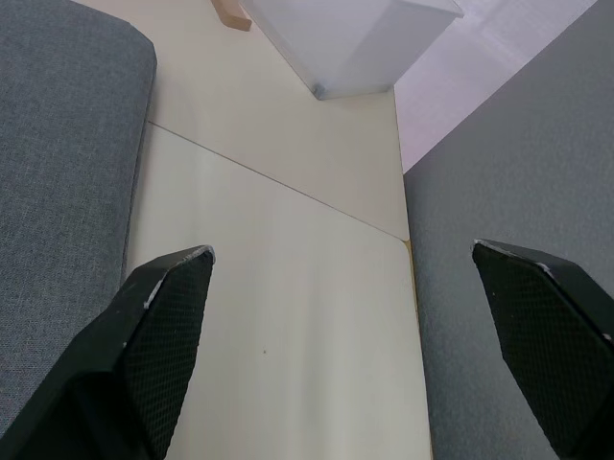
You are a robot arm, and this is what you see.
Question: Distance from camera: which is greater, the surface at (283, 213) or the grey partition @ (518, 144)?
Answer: The grey partition @ (518, 144), it's more distant.

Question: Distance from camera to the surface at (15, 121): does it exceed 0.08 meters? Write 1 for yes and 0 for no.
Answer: 1

